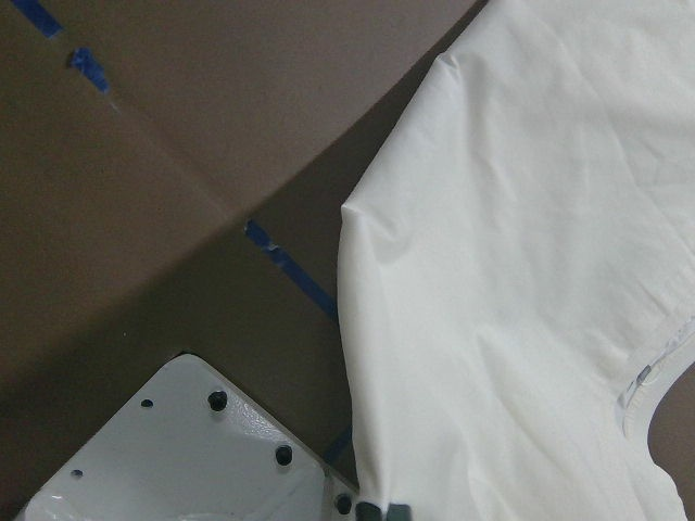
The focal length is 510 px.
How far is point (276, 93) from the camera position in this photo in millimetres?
308

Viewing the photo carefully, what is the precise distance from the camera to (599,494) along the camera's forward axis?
1.230ft

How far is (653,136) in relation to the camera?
0.373 meters

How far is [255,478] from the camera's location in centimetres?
33.0

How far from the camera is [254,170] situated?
1.027 feet

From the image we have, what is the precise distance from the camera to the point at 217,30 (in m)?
0.294

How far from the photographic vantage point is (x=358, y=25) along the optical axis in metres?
0.313

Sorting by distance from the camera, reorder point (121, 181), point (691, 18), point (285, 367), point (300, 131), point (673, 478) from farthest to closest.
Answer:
point (673, 478) → point (691, 18) → point (285, 367) → point (300, 131) → point (121, 181)

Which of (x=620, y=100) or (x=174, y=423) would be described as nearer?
(x=174, y=423)

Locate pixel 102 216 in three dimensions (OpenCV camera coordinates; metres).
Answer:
(-0.144, -0.028, 0.296)

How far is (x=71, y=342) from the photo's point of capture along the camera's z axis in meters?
0.304

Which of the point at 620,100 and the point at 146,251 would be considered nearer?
the point at 146,251

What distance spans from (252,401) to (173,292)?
0.283ft

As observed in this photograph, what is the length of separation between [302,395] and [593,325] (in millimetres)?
230

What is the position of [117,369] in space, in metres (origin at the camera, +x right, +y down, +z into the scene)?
(-0.143, 0.066, 0.313)

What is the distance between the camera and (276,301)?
1.085 ft

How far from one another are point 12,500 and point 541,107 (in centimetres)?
43.0

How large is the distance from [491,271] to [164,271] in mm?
219

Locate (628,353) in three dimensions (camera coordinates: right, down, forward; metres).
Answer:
(0.225, 0.072, 0.405)

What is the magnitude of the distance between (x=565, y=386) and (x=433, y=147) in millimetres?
209

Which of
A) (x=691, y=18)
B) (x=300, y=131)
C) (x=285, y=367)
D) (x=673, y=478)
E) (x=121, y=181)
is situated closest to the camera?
(x=121, y=181)

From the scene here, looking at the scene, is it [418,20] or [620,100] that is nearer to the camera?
[418,20]

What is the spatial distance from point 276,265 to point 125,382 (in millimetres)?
119
